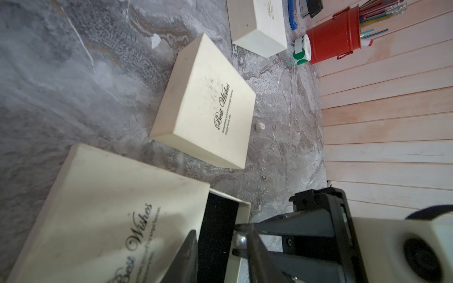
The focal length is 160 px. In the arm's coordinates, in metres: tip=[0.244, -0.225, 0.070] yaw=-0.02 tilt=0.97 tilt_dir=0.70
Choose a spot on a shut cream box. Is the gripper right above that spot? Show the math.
Shut cream box: at (208, 105)
Where the gripper would land: (201, 225)
Error right in the picture ≈ 0.003 m
Error up in the picture ≈ 0.079 m
Picture right, in the arm's axes = (cos(yaw), sin(yaw)) = (cos(-0.02), sin(-0.02)) = (1.000, -0.020)
Picture up, in the arm's axes = (-sin(yaw), cos(yaw)) = (0.020, 1.000)
Move = error right × picture right + error up × picture up = 0.003 × (1.000, -0.020) + 0.079 × (0.020, 1.000) = (0.005, 0.079) m
New position = tip + move = (0.244, -0.225) + (0.005, 0.079) = (0.249, -0.146) m
Distance to move = √(0.005² + 0.079²) = 0.079 m
Lined up (within 0.02 m)? 0.079 ≥ 0.02, so no
